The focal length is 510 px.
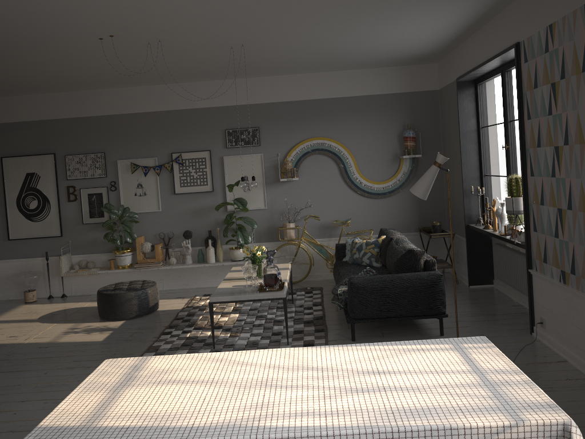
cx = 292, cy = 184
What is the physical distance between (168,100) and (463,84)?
4.07 meters

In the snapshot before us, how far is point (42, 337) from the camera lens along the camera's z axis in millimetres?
5543

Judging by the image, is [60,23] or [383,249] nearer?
[60,23]

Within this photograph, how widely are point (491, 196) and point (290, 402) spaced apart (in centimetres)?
510

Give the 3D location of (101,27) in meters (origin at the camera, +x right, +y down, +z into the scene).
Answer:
(-1.66, -1.37, 4.42)

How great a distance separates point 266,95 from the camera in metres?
7.32

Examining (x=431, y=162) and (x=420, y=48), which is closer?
(x=420, y=48)

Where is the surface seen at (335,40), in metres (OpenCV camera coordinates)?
(0.46, -1.56, 5.46)

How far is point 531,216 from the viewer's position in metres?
4.48

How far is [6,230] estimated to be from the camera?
7525 mm

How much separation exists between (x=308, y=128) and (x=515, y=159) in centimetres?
295

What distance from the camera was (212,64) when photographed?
622cm

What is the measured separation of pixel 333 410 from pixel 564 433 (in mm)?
753

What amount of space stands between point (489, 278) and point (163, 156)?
15.6 feet

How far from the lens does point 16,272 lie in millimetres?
7540

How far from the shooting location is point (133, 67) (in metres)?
6.07

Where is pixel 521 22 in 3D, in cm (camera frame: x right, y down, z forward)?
(200, -142, 442)

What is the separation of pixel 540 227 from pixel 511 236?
66 cm

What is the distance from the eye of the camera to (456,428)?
1650 mm

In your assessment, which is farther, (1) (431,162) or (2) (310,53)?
(1) (431,162)

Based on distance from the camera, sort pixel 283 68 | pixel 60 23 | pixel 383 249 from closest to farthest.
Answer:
pixel 60 23, pixel 383 249, pixel 283 68

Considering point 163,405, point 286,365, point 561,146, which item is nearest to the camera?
point 163,405

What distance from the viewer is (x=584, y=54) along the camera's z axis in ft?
11.4
